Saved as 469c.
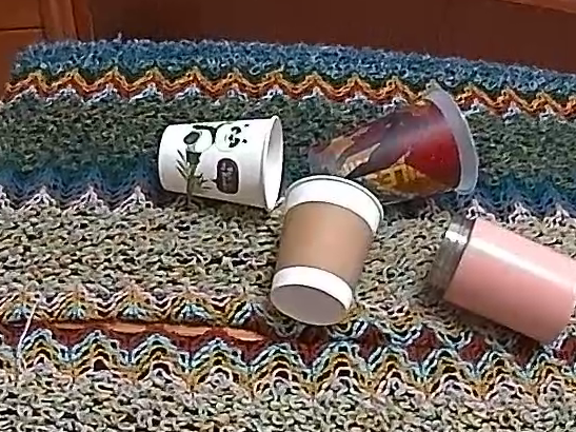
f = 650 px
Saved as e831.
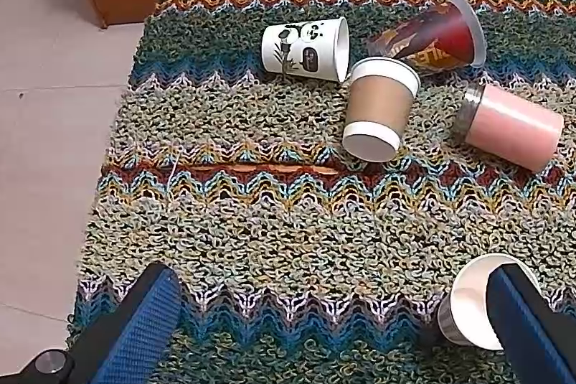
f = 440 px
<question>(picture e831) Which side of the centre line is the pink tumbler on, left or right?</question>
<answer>right</answer>
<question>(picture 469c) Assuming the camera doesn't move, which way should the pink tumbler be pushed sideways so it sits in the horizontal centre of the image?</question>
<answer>left</answer>
